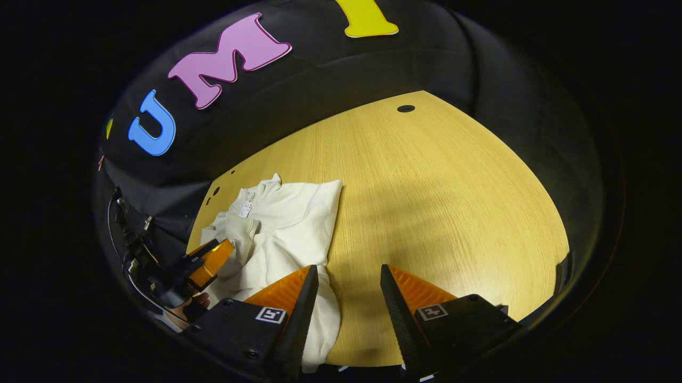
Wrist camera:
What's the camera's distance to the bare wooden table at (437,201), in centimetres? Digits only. 24.5
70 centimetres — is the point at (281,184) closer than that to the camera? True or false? true
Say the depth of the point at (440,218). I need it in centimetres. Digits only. 22.6
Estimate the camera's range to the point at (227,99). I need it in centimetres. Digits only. 36.5
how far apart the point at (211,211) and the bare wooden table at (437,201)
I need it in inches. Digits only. 31.6
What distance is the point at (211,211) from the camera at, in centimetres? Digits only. 58.0
